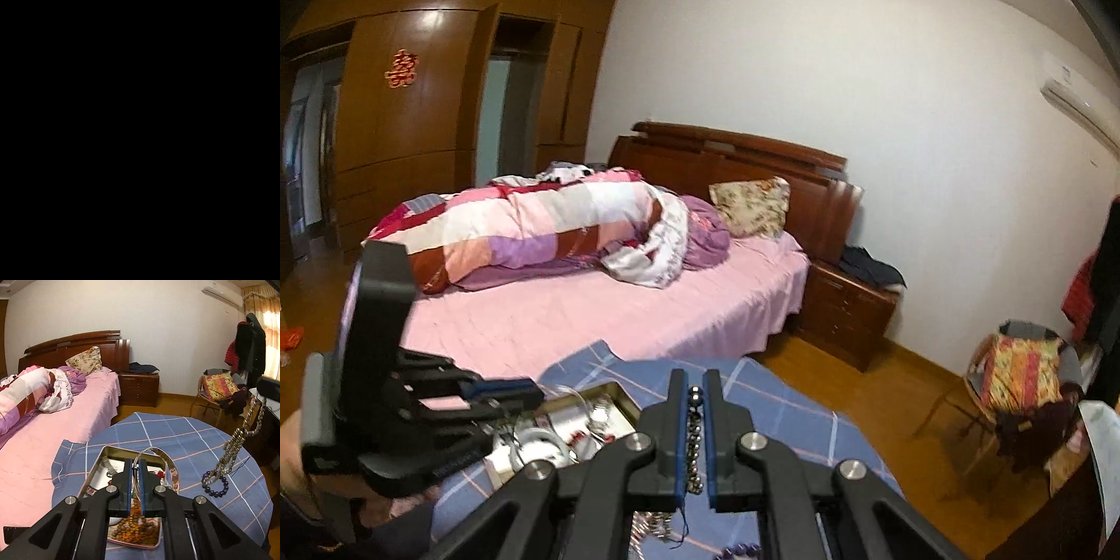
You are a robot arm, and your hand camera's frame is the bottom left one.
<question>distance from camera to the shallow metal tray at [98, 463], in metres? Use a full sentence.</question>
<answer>The shallow metal tray at [98, 463] is at a depth of 0.27 m.</answer>
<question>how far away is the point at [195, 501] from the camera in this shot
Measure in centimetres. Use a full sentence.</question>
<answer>The distance from the camera to the point at [195, 501] is 6 cm.</answer>
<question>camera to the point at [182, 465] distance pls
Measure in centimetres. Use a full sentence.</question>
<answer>The point at [182, 465] has a depth from the camera of 32 cm.</answer>
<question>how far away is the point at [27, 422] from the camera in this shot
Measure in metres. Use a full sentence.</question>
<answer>The z-distance from the camera to the point at [27, 422] is 0.64 m.</answer>
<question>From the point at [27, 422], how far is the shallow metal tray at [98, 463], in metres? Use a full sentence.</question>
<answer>The point at [27, 422] and the shallow metal tray at [98, 463] are 0.75 m apart.</answer>
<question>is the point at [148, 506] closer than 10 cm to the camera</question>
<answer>yes</answer>
